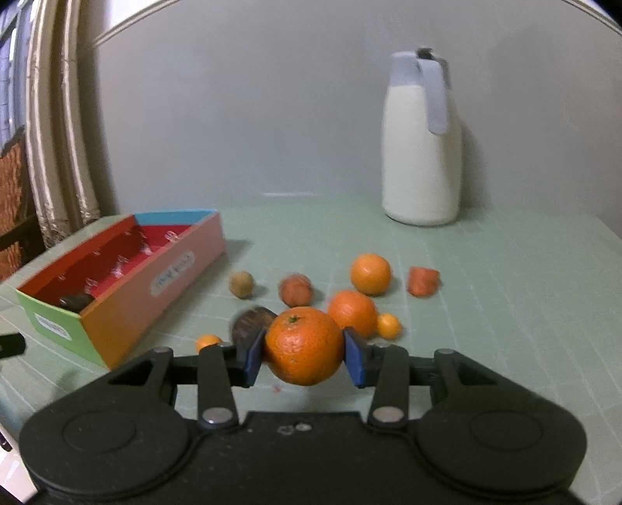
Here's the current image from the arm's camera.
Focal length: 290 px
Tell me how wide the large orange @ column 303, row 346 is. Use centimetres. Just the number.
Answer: 3.4
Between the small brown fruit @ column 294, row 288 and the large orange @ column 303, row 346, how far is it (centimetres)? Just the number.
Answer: 13.6
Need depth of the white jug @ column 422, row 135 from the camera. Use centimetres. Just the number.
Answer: 34.3
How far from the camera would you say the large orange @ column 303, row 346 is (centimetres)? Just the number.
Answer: 11.4
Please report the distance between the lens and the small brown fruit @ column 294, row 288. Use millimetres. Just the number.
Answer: 249
